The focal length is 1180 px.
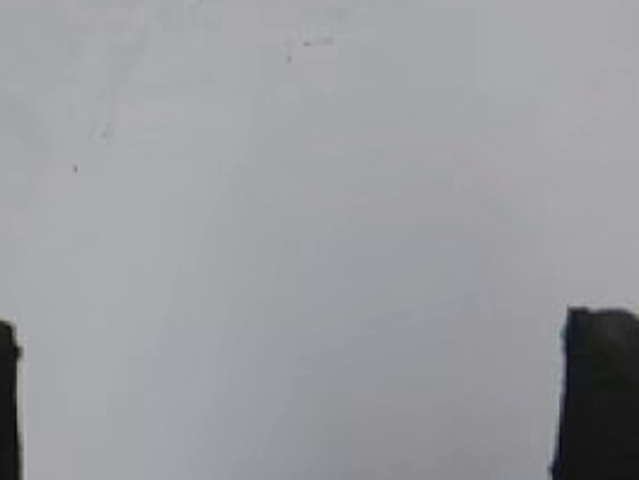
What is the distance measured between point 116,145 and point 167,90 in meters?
0.03

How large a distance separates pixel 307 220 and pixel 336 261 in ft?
0.06

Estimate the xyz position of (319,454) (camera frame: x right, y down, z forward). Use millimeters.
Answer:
(0, 65, 364)

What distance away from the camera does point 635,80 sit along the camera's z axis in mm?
450

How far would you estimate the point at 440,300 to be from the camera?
39.5cm

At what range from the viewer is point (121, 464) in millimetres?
360

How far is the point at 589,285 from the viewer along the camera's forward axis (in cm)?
40.0

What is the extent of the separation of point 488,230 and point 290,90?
92 mm

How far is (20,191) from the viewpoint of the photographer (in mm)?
412

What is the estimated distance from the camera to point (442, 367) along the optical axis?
381 mm

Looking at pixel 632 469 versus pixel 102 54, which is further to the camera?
pixel 102 54

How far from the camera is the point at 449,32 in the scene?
0.46m

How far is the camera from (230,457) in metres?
0.36

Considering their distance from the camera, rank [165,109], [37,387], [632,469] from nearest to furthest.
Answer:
1. [632,469]
2. [37,387]
3. [165,109]

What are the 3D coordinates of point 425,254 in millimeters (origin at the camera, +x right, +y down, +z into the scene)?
(36, 5, 404)

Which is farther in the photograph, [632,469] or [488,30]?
[488,30]

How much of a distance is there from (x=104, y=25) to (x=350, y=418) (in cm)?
18.7

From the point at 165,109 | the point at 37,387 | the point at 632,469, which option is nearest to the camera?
the point at 632,469

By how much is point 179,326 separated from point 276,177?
0.07 meters

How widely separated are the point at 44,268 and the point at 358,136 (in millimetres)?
121

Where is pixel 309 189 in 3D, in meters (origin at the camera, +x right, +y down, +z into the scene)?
(-0.003, -0.018, 0.417)

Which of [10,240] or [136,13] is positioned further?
[136,13]

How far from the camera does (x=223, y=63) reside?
0.45m
